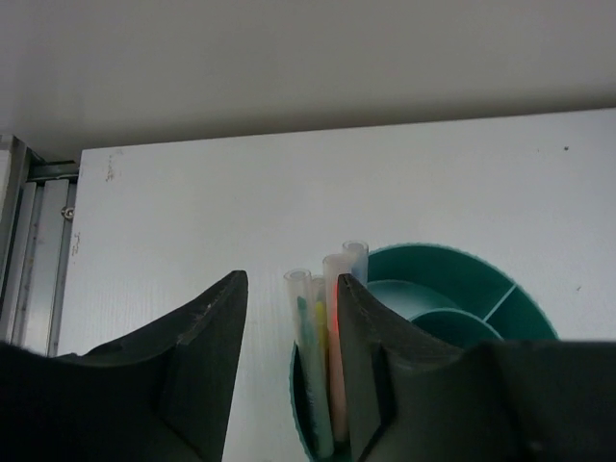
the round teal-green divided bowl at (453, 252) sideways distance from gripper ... Right by 9 cm
